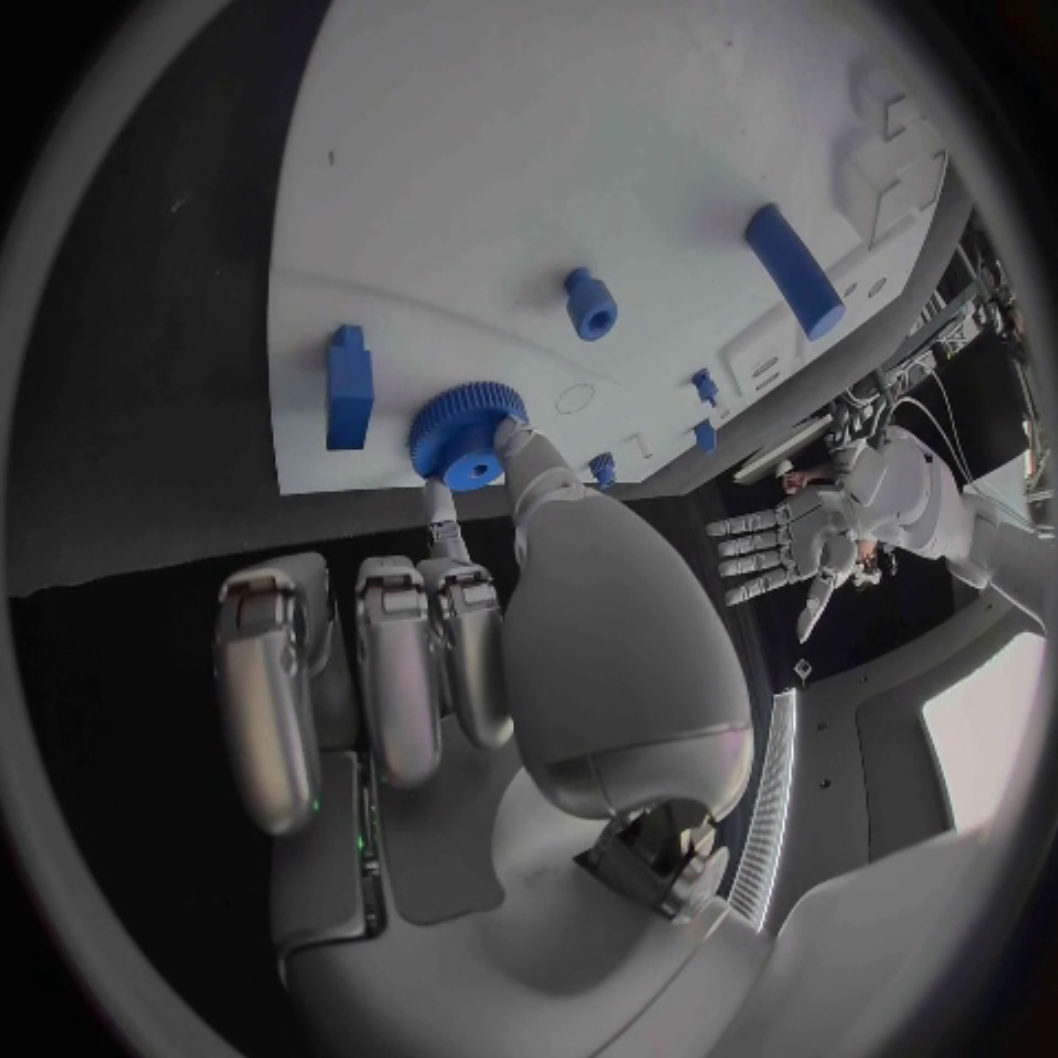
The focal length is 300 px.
The estimated length of the blue block at (351, 384) is 1.2 in.
The blue block at (351, 384) sits 2.8 in from the camera.
The toothed blue gear at (452, 435) lies at roughly 5.1 in from the camera.
